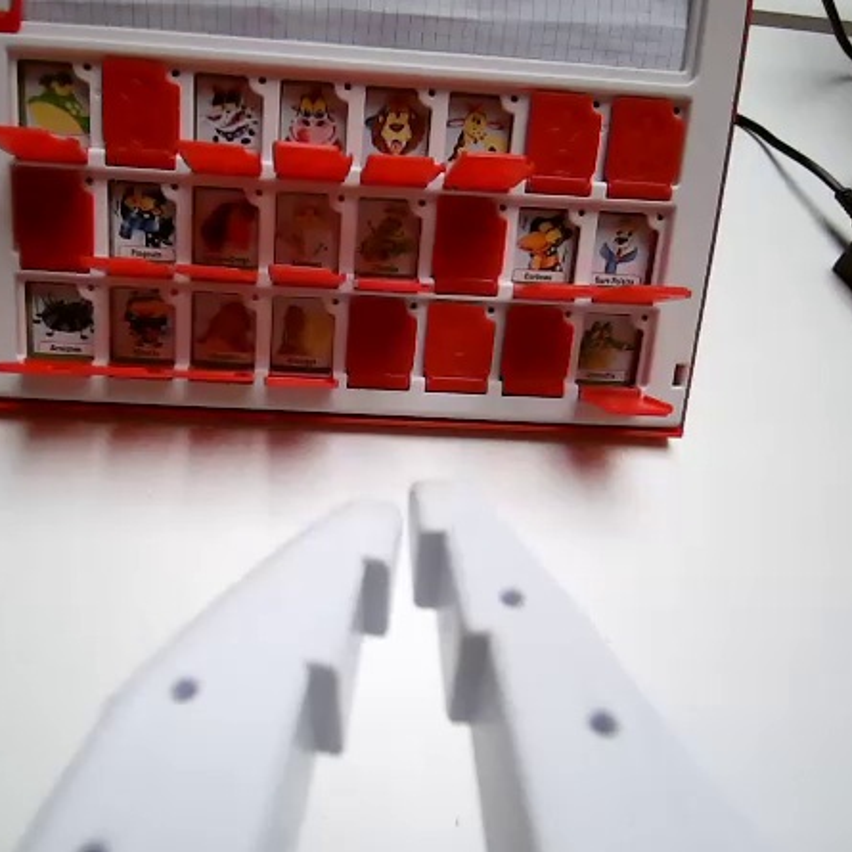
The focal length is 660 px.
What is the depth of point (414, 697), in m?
0.216
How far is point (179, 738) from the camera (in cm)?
5.9
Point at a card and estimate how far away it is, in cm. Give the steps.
Position in the image: (144, 211)
Edges: (142, 184), (142, 257)
Apparent size = 257 - 184 = 73 px
Physical size ~ 2.6 cm
Depth = focal length * physical size / apparent size = 660 * 2.6 / 73 = 23.5 cm
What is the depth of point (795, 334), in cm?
32.9
